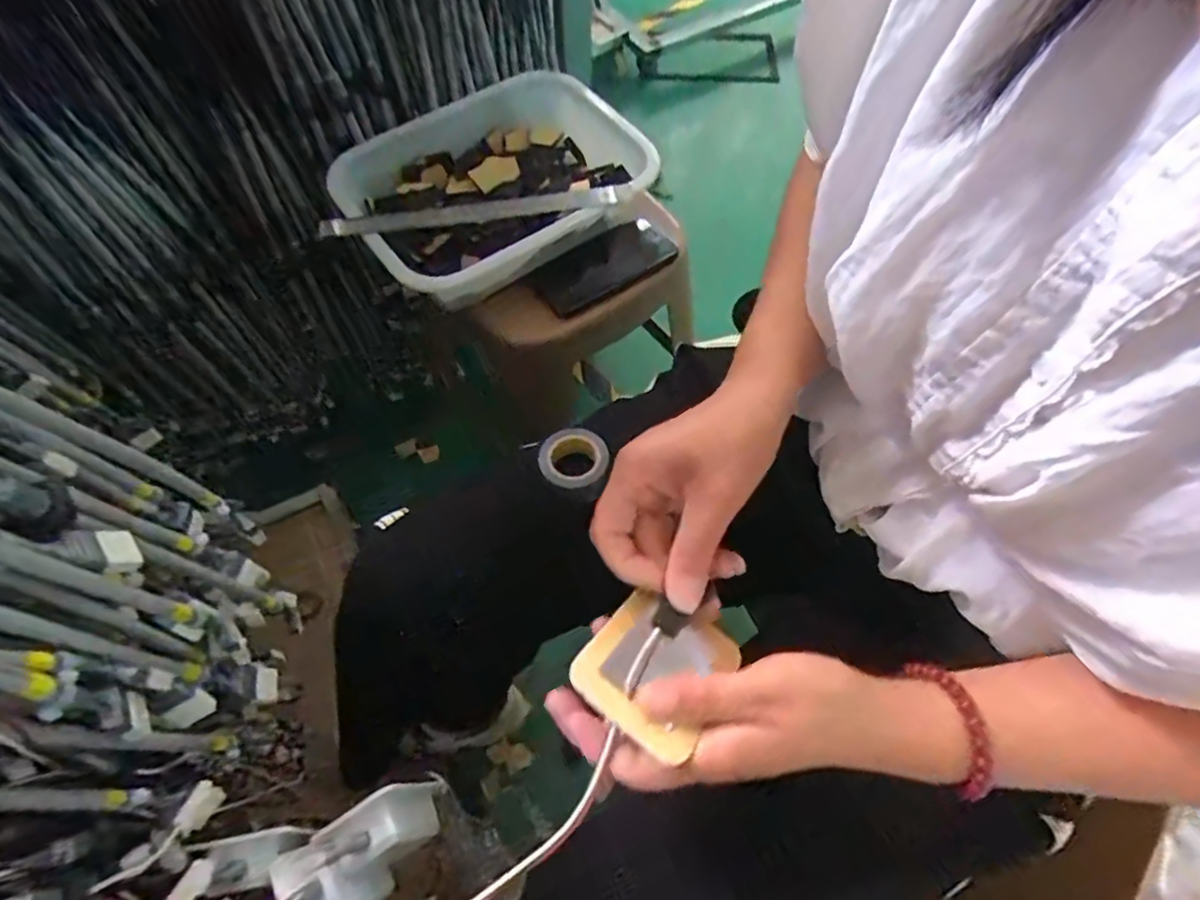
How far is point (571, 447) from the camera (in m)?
0.406
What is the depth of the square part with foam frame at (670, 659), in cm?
28.7
